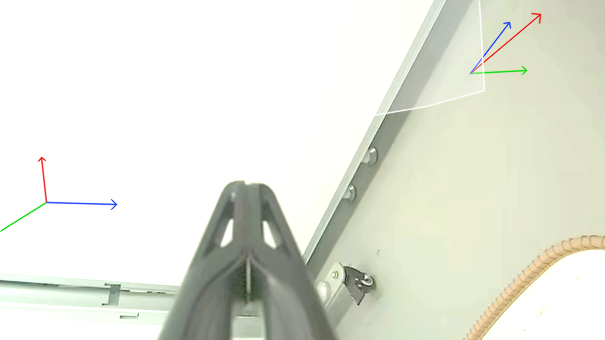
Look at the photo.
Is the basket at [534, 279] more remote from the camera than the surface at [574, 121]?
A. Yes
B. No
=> B
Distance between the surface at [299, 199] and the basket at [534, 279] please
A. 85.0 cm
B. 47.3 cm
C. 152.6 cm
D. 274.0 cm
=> B
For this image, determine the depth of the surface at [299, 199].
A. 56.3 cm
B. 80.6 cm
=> B
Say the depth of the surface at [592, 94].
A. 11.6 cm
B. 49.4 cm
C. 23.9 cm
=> B
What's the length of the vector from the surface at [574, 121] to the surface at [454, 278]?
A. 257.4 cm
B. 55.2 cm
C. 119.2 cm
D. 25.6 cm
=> D
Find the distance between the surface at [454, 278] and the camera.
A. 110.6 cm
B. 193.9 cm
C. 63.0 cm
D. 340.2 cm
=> C
